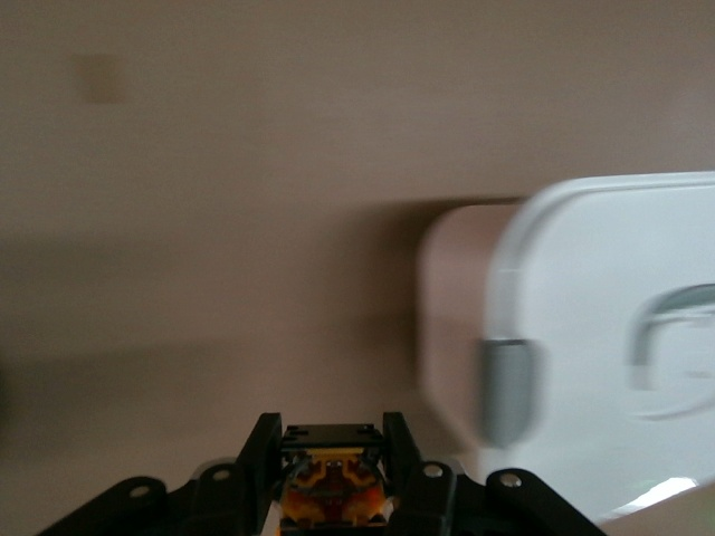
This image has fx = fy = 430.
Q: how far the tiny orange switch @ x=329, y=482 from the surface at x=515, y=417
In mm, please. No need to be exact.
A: 155 millimeters
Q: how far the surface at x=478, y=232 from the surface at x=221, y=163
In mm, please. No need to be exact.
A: 183 millimeters
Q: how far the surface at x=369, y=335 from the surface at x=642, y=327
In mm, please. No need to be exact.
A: 200 millimeters
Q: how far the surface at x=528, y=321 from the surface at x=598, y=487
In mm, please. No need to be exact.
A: 147 millimeters
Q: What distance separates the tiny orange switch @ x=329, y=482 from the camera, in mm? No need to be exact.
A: 130 millimeters
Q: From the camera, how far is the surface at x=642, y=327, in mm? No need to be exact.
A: 273 millimeters
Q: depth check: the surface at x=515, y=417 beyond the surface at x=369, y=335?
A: No
